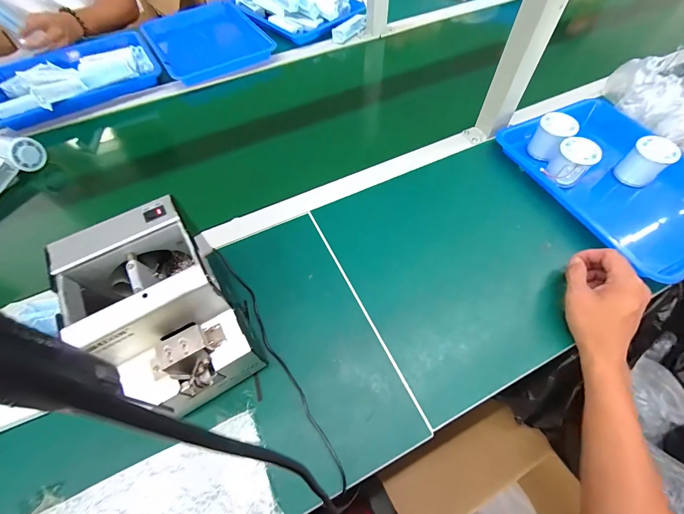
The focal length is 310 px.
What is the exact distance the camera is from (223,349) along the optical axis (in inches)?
12.41

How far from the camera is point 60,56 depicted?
73.7cm

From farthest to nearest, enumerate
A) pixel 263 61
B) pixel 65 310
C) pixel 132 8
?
pixel 132 8 → pixel 263 61 → pixel 65 310

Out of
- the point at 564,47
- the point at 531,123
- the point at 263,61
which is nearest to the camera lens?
the point at 531,123

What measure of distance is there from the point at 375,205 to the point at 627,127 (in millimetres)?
494

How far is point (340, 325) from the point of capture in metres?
0.407

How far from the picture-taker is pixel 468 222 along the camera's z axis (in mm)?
508

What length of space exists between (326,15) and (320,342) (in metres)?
0.802

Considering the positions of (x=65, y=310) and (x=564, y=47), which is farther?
(x=564, y=47)

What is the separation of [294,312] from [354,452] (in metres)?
0.177

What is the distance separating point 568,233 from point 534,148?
6.68 inches

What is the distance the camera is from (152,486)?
0.322 m

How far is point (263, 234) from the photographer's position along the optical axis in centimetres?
48.5

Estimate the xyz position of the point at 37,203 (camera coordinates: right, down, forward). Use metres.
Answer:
(-0.590, -0.103, 0.598)

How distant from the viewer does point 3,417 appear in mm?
339

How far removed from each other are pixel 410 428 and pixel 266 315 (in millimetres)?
220

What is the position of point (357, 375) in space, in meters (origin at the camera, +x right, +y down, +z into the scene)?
(0.019, 0.143, 0.371)

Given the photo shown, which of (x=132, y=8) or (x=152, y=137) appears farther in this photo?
(x=132, y=8)

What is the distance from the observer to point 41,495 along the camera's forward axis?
0.322 meters

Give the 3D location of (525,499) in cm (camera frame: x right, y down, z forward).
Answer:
(50.1, 66.2, 84.4)

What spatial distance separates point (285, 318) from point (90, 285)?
0.211m

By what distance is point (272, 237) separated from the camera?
1.578ft

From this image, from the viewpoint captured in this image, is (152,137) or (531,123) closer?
(531,123)
